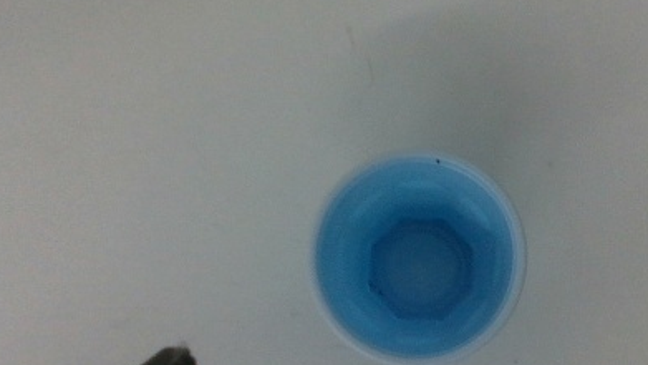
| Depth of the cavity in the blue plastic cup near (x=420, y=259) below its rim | 3 inches |
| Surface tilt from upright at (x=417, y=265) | 86° |
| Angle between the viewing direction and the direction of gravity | 14° |
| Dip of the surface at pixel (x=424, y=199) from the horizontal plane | 84° |
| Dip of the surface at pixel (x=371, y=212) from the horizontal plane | 84° |
